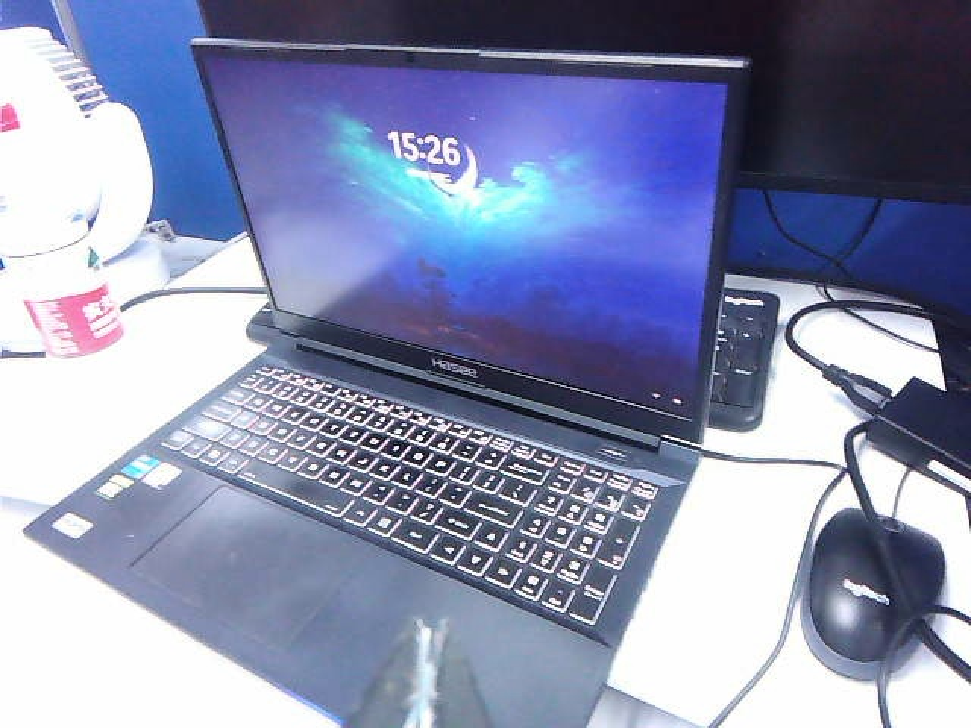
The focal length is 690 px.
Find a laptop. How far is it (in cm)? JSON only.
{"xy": [487, 228], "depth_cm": 42.0}
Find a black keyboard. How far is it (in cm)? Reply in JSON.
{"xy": [534, 524], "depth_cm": 40.5}
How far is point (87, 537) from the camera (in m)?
0.42
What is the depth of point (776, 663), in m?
0.34
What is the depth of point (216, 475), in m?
0.46
